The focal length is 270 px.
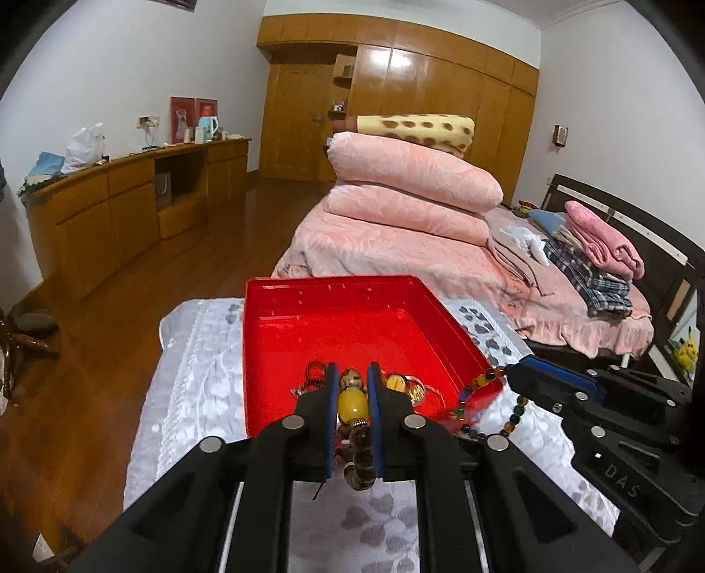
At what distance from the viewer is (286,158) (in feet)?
11.004

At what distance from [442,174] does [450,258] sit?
0.289 m

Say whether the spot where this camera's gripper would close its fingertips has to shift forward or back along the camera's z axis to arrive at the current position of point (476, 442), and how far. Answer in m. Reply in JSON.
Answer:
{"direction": "back", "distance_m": 0.061}

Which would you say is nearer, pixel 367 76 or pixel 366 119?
pixel 366 119

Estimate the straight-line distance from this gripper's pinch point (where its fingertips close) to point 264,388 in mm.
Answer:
186

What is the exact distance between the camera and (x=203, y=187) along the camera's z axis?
1.791 meters

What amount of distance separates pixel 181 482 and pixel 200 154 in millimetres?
2270

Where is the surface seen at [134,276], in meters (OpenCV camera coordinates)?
(-1.213, -0.135, 1.137)

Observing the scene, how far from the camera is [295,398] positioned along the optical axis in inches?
10.74

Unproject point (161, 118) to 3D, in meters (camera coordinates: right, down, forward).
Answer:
(-1.538, -1.464, 1.385)

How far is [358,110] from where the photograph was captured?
2583 millimetres

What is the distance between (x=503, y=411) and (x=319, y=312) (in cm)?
29.0

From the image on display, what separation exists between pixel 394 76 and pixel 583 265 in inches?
113.05

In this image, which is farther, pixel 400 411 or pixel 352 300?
pixel 352 300

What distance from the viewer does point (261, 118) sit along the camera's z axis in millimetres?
3053

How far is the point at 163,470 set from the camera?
165 millimetres

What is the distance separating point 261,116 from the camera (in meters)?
3.017

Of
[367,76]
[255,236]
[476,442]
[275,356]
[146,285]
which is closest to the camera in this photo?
[476,442]

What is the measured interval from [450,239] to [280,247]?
1110 mm

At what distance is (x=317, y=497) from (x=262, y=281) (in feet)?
0.842

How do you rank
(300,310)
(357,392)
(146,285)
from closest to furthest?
(357,392), (300,310), (146,285)

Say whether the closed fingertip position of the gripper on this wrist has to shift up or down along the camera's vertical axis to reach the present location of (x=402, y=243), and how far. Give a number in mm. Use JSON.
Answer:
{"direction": "up", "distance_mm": 215}

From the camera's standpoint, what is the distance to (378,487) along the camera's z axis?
20.2cm

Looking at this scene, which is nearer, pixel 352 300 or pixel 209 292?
pixel 352 300

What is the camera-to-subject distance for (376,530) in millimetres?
165

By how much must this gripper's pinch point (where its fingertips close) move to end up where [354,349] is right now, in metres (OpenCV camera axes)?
(0.002, 0.030, 0.220)

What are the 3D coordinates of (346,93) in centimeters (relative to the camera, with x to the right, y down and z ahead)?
(-7.7, -257.5, 264.7)
